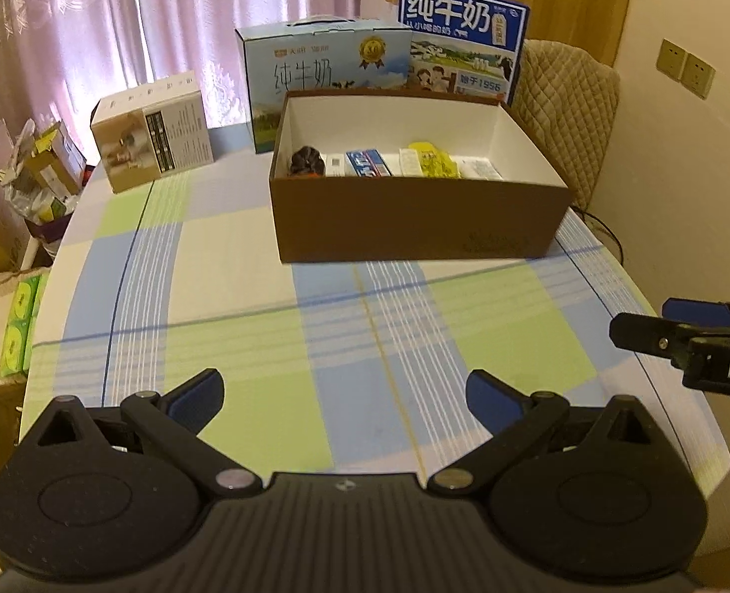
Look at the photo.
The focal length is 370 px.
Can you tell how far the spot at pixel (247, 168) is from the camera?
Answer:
58.3 centimeters or so.
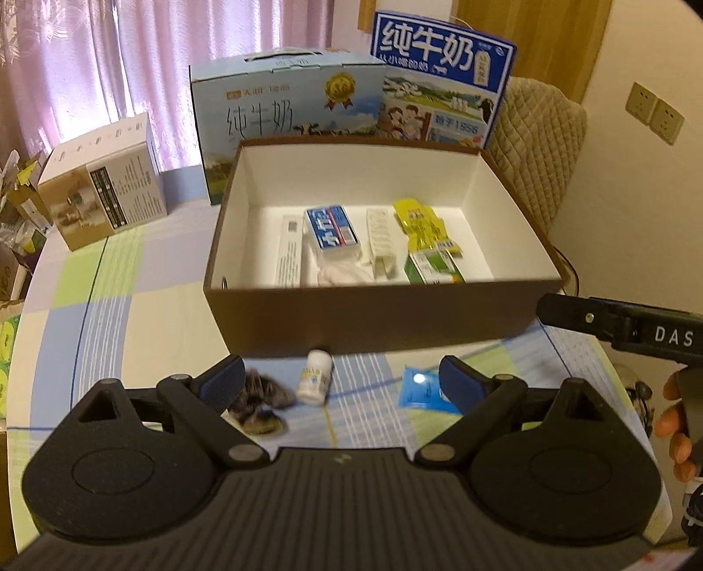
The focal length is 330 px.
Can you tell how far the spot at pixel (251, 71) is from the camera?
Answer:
35.4 centimeters or so.
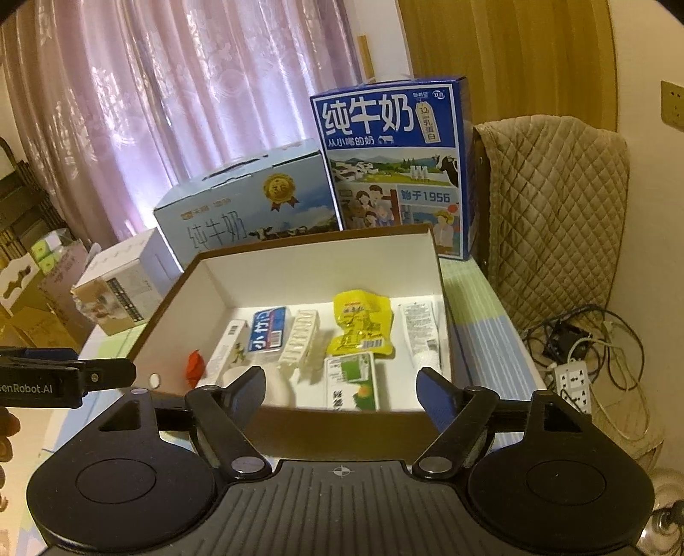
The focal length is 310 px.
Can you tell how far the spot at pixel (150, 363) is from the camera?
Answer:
35.7 centimeters or so.
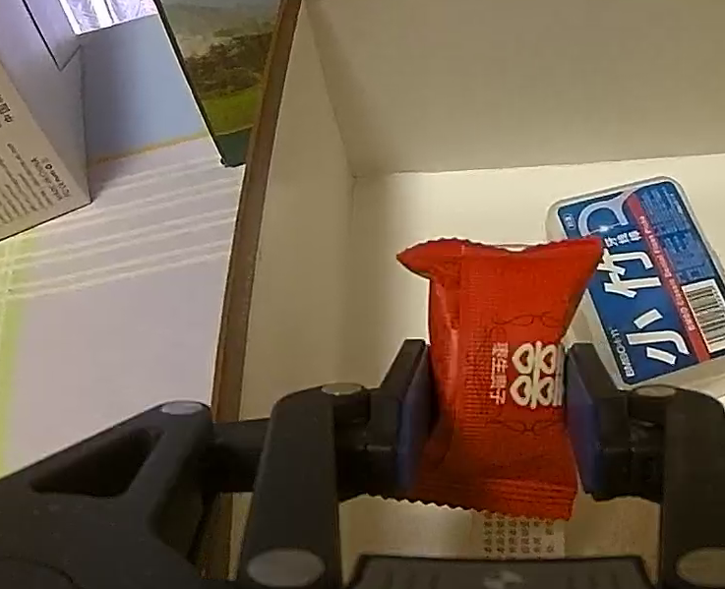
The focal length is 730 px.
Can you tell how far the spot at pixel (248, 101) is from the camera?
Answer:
32.5 centimeters or so.
